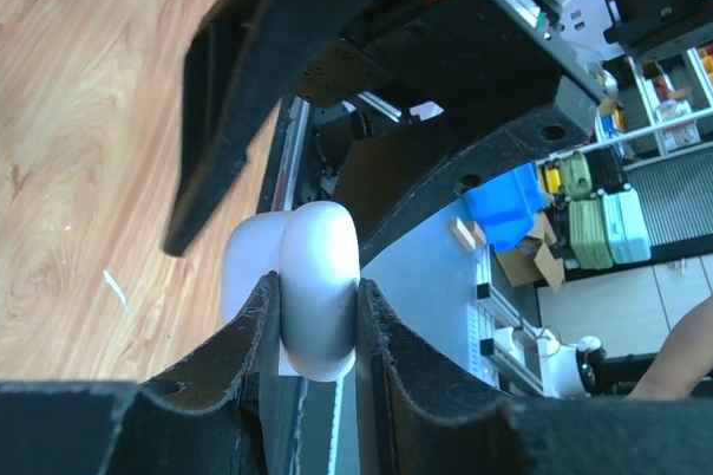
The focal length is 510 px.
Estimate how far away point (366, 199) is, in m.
0.196
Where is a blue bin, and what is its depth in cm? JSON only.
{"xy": [505, 202], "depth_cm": 97.3}
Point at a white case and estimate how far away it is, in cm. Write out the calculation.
Position in the image: (627, 232)
Edges: (619, 192), (633, 263)
Span in the image = sqrt((633 - 619)^2 + (263 - 192)^2) = 72 px
Real span: about 54.2 cm
Depth = focal length * real span / span in the image = 510 * 54.2 / 72 = 383.9 cm
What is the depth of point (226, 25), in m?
0.163
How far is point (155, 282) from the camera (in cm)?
40.2
